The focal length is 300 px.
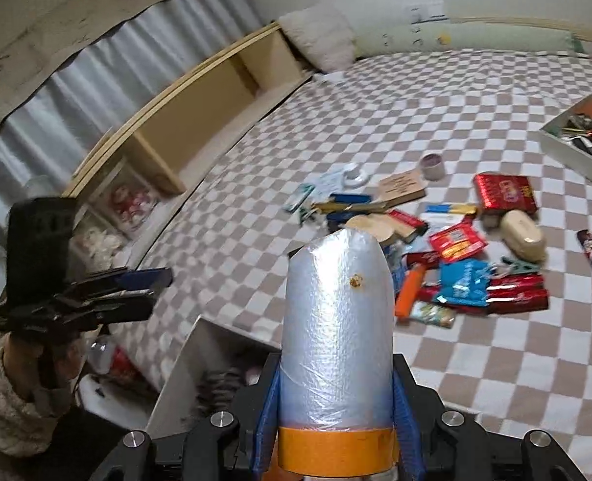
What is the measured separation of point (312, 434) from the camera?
78 millimetres

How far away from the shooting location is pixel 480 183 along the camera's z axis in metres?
0.349

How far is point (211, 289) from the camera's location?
0.539 metres

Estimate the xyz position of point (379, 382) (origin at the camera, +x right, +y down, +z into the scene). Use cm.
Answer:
(2.6, 4.5, 8.7)

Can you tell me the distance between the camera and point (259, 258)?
544mm

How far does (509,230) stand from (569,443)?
26.2 cm

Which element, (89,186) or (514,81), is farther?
(89,186)

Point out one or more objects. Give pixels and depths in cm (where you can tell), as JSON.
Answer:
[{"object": "wooden shelf", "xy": [186, 110], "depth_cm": 105.9}, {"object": "clear plastic bag roll", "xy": [338, 334]}]

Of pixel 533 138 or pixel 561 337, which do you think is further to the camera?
pixel 533 138

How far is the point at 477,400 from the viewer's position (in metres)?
0.226

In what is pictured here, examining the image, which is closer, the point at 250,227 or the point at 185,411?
the point at 185,411

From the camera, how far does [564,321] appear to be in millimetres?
222

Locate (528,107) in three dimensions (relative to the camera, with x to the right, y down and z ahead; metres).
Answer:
(0.494, -0.327, 0.479)

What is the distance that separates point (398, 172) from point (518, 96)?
0.394 m

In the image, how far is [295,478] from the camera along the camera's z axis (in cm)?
20.1

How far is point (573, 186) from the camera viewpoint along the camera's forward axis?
12.64 inches

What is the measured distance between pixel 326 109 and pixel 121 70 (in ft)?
2.652

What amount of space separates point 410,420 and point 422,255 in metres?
0.334
